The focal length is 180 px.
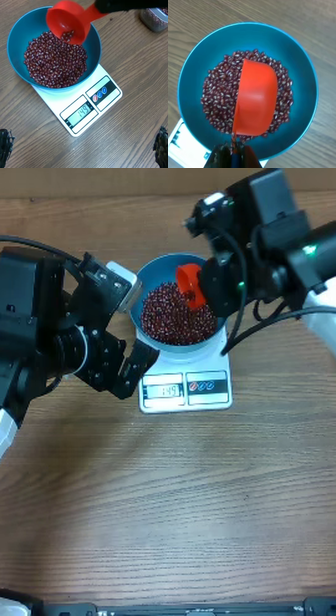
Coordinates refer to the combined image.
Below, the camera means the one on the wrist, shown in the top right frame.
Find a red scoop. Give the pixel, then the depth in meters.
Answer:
(256, 97), 0.127 meters

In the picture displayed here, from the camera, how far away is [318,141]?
0.298 meters

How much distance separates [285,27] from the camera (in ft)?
1.108

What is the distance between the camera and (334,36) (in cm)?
33.1

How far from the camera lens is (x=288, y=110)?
258 mm

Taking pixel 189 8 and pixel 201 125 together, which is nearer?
pixel 201 125

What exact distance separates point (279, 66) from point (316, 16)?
0.143 metres

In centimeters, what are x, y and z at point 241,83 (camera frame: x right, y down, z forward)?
(-0.8, 0.0, 12.8)

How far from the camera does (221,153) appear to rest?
77mm

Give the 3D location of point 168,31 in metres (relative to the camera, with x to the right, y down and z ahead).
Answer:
(-0.163, -0.102, 0.345)

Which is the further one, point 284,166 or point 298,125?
point 284,166

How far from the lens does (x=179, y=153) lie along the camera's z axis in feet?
0.937

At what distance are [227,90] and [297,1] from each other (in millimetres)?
220

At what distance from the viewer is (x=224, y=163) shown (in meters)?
0.071

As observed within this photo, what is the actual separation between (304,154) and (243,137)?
0.362 ft

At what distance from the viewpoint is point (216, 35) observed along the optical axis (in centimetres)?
23.1

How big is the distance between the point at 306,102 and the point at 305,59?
0.053m

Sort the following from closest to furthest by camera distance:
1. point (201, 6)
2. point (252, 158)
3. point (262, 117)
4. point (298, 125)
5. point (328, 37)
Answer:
point (252, 158) → point (262, 117) → point (298, 125) → point (328, 37) → point (201, 6)
